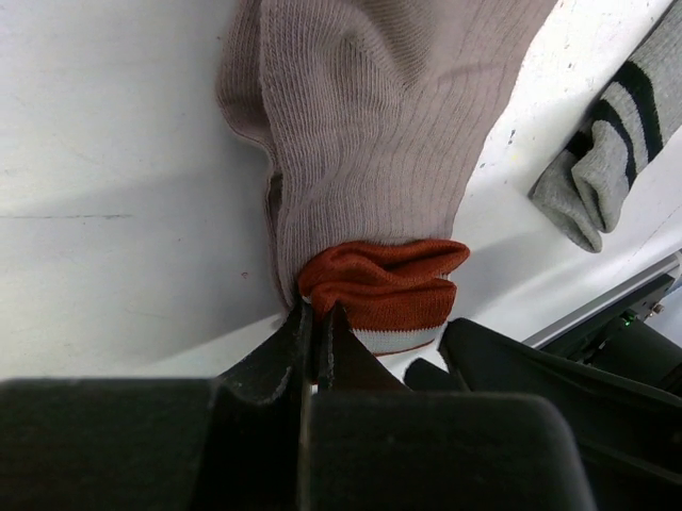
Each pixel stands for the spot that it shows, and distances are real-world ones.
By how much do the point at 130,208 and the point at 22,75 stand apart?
0.111ft

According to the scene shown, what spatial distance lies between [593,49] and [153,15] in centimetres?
15.9

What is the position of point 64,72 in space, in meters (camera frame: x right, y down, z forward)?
(-0.053, -0.036, 0.080)

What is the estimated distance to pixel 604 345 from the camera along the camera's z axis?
0.378 meters

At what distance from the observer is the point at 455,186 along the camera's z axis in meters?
0.152

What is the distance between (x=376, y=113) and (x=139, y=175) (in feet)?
0.208

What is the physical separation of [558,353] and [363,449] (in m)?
0.377

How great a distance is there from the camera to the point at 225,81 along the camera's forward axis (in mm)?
93

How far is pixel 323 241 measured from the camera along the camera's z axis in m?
0.130

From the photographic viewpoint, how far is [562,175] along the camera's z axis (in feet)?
0.625

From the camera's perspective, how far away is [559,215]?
8.29 inches

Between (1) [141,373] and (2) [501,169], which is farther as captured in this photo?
(2) [501,169]

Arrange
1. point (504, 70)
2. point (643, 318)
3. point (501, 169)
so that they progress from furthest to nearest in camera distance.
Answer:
point (643, 318), point (501, 169), point (504, 70)

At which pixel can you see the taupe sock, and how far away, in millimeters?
(373,149), 122 millimeters

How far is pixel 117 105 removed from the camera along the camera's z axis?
0.087 m

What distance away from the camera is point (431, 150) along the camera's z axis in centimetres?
13.6

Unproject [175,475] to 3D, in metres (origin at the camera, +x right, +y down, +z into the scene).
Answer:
(-0.012, 0.016, 0.031)

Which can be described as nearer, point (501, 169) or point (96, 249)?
point (96, 249)
